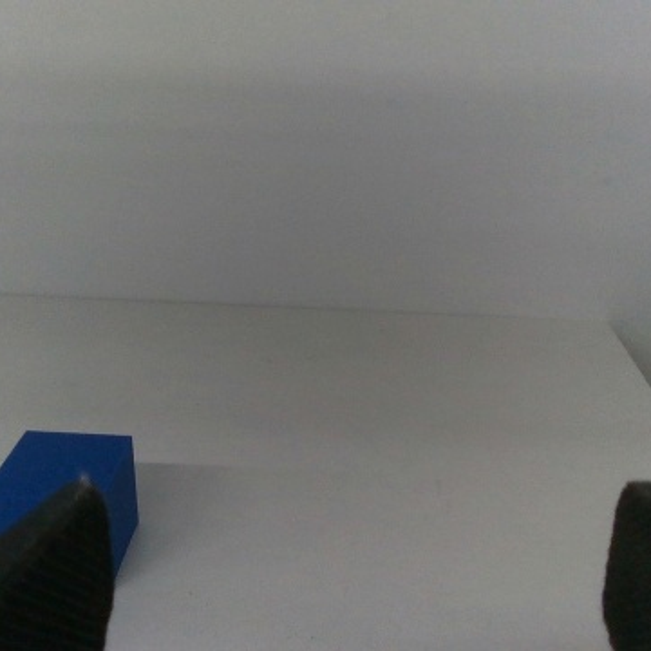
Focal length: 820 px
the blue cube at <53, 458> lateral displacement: left: 125 mm
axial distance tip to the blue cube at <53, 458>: 227 mm
